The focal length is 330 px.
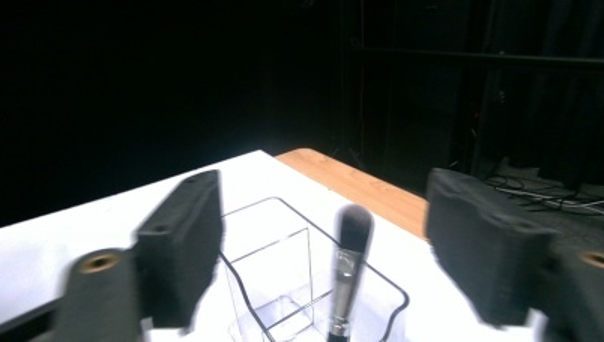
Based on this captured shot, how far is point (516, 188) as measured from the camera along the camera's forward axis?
1.760 m

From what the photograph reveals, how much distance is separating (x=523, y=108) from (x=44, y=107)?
205.6 centimetres

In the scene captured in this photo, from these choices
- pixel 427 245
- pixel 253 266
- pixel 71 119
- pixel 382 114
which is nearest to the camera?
pixel 253 266

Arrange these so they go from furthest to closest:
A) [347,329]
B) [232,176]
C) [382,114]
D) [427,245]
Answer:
[382,114] > [232,176] > [427,245] > [347,329]

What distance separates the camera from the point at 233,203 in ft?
1.459

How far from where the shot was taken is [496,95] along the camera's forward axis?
4.290 feet

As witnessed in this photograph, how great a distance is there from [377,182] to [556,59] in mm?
689

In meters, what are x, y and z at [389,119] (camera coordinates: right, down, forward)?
(0.448, -0.266, 1.680)

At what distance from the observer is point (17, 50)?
1.918 feet

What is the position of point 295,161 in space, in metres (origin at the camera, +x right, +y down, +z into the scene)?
(-0.013, -0.018, 0.594)

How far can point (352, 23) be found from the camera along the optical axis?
128.7cm

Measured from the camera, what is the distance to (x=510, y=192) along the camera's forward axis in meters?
1.717

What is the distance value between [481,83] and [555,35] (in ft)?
2.106

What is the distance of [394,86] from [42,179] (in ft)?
4.672

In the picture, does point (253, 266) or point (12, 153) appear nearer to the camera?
point (253, 266)

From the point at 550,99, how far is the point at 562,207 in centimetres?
55.2

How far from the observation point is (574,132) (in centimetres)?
163.8

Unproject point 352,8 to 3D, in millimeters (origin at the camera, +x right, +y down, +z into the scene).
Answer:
(194, -632, 1264)

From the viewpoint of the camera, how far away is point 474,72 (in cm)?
137.5

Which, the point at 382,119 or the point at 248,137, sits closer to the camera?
the point at 248,137

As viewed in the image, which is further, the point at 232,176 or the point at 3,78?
the point at 3,78

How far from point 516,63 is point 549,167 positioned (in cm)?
117.6

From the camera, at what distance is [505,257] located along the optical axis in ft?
0.223
